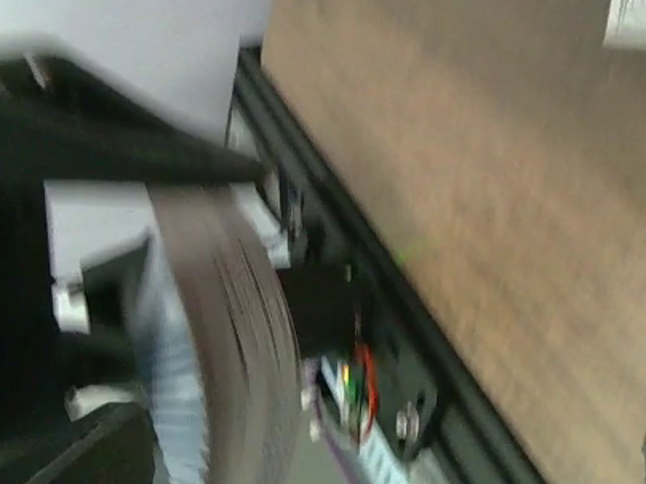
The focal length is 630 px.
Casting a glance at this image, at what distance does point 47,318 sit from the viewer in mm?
199

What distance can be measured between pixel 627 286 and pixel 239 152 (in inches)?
5.77

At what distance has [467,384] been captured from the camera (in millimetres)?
305

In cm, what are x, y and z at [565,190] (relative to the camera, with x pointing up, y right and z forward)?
(2.0, 9.5, 23.6)

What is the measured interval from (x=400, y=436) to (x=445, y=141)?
0.540 feet

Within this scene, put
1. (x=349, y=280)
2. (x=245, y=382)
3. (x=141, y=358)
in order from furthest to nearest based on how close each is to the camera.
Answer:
(x=349, y=280) → (x=141, y=358) → (x=245, y=382)

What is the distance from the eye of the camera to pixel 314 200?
0.433m

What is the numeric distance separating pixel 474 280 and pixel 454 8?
0.131 meters

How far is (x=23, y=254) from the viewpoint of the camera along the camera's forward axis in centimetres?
18.4

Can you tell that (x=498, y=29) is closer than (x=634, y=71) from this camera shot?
No

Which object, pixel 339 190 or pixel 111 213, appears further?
pixel 111 213

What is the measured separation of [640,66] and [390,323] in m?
0.194

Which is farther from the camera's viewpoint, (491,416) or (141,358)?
(491,416)

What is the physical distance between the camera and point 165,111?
1.984 ft

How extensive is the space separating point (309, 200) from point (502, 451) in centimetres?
21.9

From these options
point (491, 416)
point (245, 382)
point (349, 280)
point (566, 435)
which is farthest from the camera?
point (349, 280)

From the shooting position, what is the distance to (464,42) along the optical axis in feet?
0.938

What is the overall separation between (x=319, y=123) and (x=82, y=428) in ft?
1.216

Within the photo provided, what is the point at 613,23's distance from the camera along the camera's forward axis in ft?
0.615

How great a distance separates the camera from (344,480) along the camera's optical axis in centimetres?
42.1

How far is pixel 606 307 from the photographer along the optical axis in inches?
8.76

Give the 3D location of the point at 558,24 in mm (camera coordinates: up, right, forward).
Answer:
(85, 92, 232)

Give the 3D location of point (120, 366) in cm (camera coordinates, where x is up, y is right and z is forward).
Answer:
(-3.7, -6.0, 19.7)
